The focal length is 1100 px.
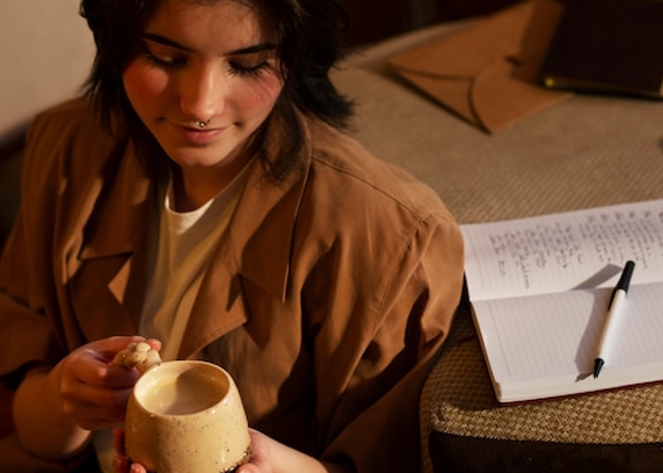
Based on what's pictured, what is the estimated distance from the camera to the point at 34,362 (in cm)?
131

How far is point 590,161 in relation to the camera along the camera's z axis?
1.47 meters

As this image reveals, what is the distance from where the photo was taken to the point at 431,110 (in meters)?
1.63

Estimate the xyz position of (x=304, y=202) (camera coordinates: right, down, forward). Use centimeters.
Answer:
(-3, -3, 111)

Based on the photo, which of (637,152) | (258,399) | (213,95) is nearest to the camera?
(213,95)

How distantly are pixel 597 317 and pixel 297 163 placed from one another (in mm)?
359

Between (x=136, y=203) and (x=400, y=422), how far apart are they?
0.37m

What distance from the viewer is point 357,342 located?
1099mm

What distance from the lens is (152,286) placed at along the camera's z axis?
1220 mm

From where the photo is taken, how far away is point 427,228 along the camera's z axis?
42.5 inches

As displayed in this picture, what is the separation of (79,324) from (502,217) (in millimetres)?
530

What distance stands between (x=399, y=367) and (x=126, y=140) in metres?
0.39

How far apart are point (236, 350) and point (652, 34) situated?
0.90 metres

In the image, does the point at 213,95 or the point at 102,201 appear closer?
the point at 213,95

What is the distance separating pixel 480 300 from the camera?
1214mm

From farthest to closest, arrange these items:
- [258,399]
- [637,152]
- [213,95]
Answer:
[637,152] > [258,399] > [213,95]

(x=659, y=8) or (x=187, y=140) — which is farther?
(x=659, y=8)

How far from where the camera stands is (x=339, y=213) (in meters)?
1.08

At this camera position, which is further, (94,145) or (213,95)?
(94,145)

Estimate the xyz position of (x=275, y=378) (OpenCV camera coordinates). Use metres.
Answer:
(-0.06, 0.15, 1.16)

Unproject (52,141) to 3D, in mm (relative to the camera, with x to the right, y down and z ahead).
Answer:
(-321, -109, 1269)

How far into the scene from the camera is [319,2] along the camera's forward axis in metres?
1.01

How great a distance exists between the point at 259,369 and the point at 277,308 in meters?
0.07
